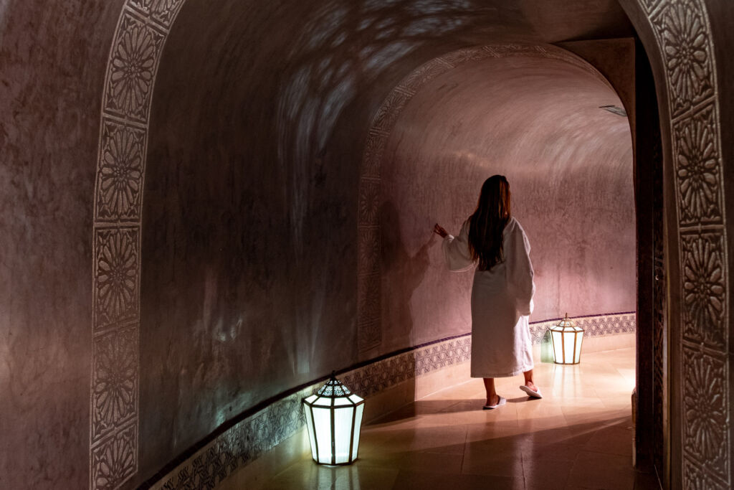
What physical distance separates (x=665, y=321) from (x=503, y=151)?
424 centimetres

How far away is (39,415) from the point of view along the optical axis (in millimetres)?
2248

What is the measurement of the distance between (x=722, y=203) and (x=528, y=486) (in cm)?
262

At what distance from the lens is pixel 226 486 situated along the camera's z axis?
3.75 meters

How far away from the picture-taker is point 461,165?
23.6 feet

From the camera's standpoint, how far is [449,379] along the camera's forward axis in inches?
272

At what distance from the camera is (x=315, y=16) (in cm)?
395

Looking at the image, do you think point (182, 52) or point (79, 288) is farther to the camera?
point (182, 52)

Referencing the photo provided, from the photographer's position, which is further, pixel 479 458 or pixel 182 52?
pixel 479 458

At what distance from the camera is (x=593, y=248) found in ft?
30.1

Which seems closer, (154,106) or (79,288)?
(79,288)

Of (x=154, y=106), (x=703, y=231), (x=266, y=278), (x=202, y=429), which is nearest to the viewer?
(x=703, y=231)

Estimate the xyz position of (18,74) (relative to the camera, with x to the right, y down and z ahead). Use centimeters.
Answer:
(-97, -47, 207)

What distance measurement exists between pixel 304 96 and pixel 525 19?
57.6 inches

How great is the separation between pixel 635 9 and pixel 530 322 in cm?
614

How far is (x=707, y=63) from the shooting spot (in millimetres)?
2051

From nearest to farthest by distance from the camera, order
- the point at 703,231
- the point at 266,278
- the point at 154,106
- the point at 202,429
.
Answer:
the point at 703,231 → the point at 154,106 → the point at 202,429 → the point at 266,278

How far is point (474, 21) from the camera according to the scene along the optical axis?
186 inches

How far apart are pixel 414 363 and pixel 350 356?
1.12 meters

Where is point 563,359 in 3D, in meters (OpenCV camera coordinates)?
(2.16, 1.26, 8.20)

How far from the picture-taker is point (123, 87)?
2.62 m

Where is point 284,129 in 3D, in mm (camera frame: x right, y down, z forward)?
(-485, -682, 4410)

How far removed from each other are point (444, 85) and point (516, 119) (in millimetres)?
1610
